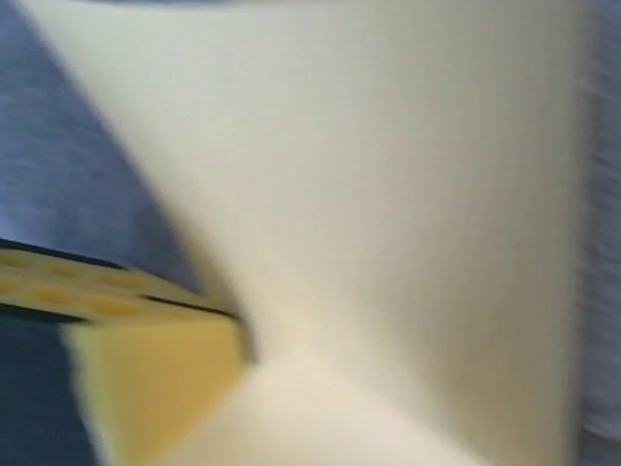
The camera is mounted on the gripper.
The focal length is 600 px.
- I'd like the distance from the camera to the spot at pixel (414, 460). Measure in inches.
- It's about 4.4in away.
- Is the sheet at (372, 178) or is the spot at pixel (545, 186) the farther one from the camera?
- I'd go with the sheet at (372, 178).
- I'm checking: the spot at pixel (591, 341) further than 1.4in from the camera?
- Yes
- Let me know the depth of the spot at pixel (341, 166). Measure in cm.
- Its depth is about 11.7cm.
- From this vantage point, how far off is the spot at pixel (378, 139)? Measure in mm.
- Estimated at 111mm.
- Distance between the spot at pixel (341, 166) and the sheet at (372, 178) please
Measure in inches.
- roughly 0.3in
